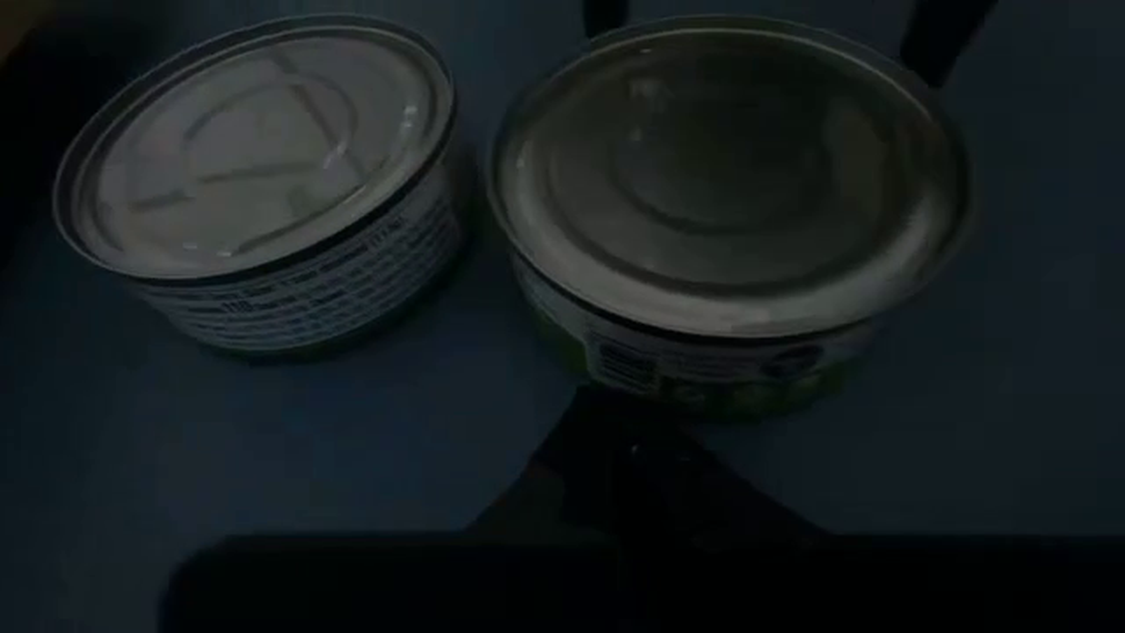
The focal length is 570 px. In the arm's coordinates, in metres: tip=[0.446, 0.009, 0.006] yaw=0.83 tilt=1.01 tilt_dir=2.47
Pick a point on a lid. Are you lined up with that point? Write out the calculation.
Lid: at (728, 176)
Going straight down, the gripper lands at: (618, 420)
Offset right in the image ≈ 0.022 m
Offset up in the image ≈ 0.028 m
Image right, in the arm's axes = (cos(yaw), sin(yaw)) = (cos(0.83), sin(0.83)) = (0.675, 0.738)
Image up, in the arm's axes = (-sin(yaw), cos(yaw)) = (-0.738, 0.675)
Move = offset right * image right + offset up * image up = 0.022 * (0.675, 0.738) + 0.028 * (-0.738, 0.675) = (-0.006, 0.035) m
New position = tip + move = (0.446, 0.009) + (-0.006, 0.035) = (0.440, 0.044) m
Length of the move = sqrt((-0.006)^2 + 0.035^2) = 0.036 m
Lined up (within 0.02 m)? 0.036 >= 0.02, so no
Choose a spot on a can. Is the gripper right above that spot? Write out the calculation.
Can: at (264, 176)
Going straight down, the gripper lands at: (618, 420)
Offset right in the image ≈ -0.068 m
Offset up in the image ≈ 0.040 m
Image right, in the arm's axes = (cos(yaw), sin(yaw)) = (cos(0.83), sin(0.83)) = (0.675, 0.738)
Image up, in the arm's axes = (-sin(yaw), cos(yaw)) = (-0.738, 0.675)
Move = offset right * image right + offset up * image up = -0.068 * (0.675, 0.738) + 0.040 * (-0.738, 0.675) = (-0.075, -0.023) m
New position = tip + move = (0.446, 0.009) + (-0.075, -0.023) = (0.371, -0.014) m
Length of the move = sqrt((-0.075)^2 + (-0.023)^2) = 0.078 m
Lined up (within 0.02 m)? 0.078 >= 0.02, so no
